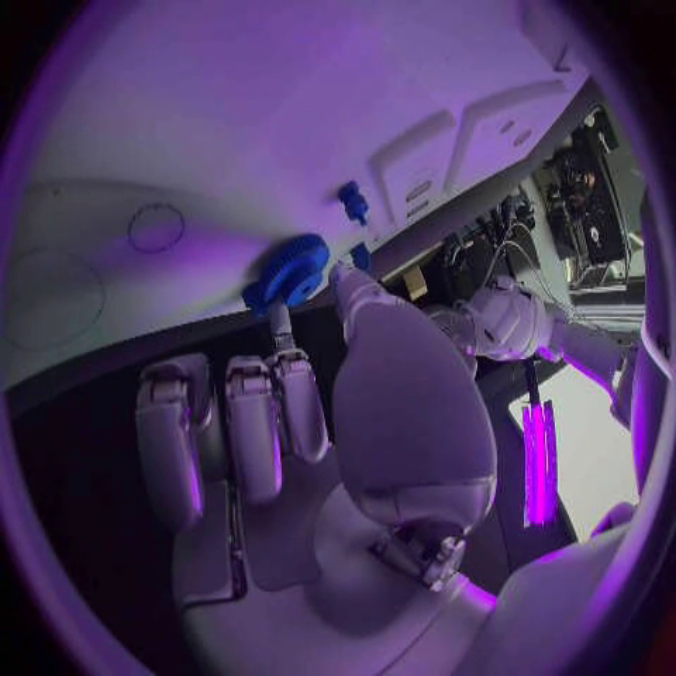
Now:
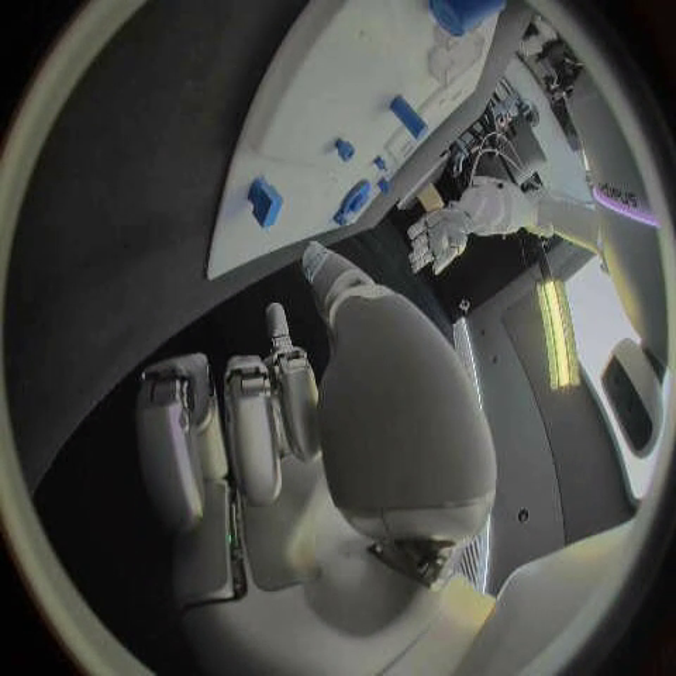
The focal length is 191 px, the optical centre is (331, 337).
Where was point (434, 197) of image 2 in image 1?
[419, 282]
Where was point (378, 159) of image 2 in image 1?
[355, 186]
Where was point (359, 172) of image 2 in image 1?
[300, 204]
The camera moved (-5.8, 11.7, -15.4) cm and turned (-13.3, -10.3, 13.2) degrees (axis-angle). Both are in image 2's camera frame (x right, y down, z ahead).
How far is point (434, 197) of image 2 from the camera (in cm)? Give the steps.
Same point in image 1: (419, 282)
Lens distortion: too large to triangulate
Estimated depth ≈ 162.8 cm
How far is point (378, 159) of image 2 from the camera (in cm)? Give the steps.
Same point in image 1: (355, 186)
Lens distortion: too large to triangulate
Estimated depth ≈ 23.0 cm
